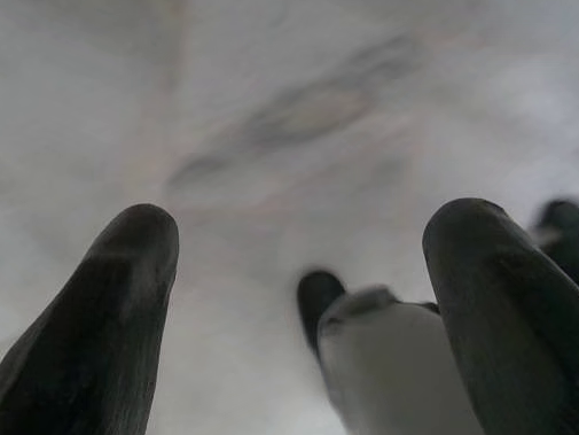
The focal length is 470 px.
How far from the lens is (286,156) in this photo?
0.602m

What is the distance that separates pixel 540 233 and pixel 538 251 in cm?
59.3

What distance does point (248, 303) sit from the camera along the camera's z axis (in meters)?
0.614

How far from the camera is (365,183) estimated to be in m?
0.604

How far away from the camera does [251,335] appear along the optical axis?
2.023ft

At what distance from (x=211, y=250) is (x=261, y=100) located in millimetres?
205

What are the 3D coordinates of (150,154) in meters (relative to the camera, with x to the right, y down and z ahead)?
(-0.183, -0.083, 0.611)

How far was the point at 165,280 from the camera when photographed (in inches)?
3.78

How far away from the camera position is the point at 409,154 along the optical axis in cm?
60.2

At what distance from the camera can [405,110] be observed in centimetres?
59.9

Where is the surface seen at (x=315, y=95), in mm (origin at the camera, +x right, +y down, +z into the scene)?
(33, -156, 599)

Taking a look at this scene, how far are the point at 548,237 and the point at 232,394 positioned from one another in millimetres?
450

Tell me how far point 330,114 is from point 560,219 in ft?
1.030

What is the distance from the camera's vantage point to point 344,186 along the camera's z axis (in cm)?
60.4

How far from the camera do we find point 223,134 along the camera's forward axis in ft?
1.978

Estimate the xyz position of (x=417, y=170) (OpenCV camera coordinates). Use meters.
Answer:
(0.163, -0.060, 0.603)

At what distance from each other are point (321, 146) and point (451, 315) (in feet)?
1.707

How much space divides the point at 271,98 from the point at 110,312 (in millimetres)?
559
